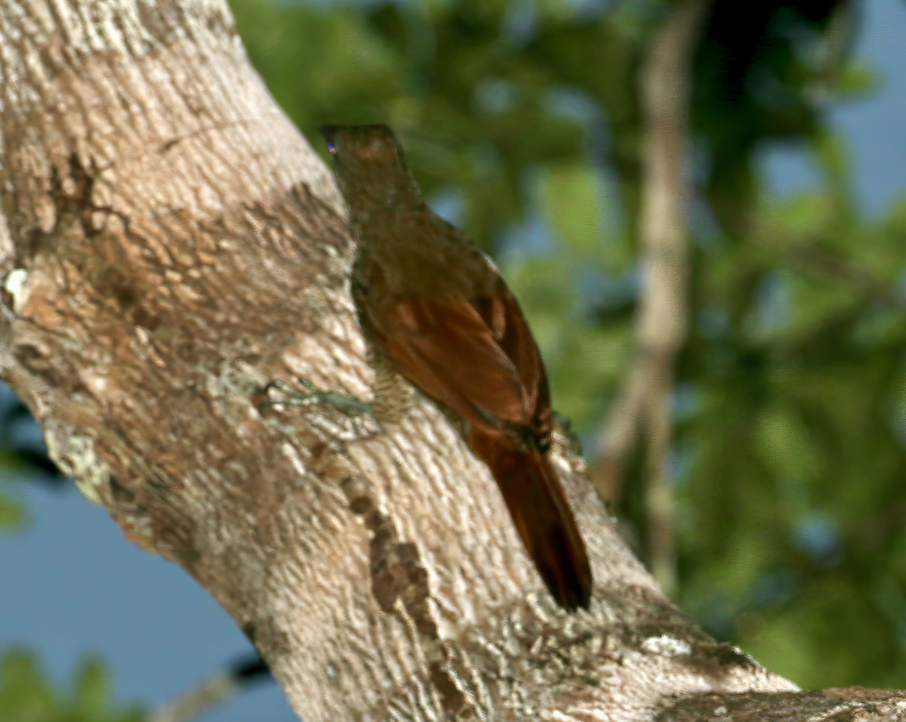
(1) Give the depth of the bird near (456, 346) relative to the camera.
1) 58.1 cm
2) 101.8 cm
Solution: 1
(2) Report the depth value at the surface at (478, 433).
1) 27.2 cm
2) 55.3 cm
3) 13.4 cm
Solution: 2
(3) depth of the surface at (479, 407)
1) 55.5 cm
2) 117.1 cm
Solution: 1
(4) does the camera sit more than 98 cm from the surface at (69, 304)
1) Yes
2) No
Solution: 2
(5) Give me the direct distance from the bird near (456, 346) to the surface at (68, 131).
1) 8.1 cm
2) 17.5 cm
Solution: 2
